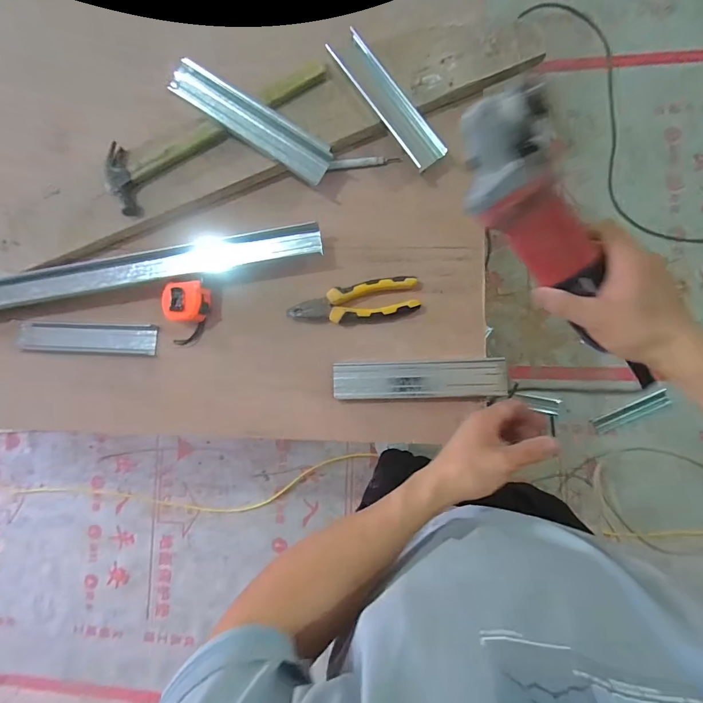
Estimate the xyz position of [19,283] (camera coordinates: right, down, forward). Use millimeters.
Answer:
(-534, -110, 623)

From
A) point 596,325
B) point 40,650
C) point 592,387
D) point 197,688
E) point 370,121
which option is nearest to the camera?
point 197,688

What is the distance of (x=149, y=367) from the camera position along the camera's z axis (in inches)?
24.38

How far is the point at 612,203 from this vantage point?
1.226 meters

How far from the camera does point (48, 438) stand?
136.3 centimetres

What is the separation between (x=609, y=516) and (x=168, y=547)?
1.444m

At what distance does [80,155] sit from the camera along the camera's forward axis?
0.723 metres

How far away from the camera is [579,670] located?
0.665 ft

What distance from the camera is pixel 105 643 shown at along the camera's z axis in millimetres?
1337

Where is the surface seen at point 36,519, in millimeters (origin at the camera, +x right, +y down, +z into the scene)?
(-1131, 603, 1389)

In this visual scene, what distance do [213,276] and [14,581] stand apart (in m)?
1.566

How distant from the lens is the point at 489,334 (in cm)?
127.5

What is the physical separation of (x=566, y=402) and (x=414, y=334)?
2.943ft

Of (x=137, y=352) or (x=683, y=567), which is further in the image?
(x=683, y=567)

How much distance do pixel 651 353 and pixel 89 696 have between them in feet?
5.970

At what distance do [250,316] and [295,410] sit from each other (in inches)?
6.37

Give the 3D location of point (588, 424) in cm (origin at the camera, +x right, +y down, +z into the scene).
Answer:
(74.1, 22.8, 120.9)

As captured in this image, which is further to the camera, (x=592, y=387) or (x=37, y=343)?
(x=592, y=387)

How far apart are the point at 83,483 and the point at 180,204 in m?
1.266

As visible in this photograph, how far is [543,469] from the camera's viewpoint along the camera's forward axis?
3.992ft

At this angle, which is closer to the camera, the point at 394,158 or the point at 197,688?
the point at 197,688

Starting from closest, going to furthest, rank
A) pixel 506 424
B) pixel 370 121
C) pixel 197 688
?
pixel 197 688, pixel 506 424, pixel 370 121

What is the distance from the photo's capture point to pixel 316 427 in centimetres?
57.9
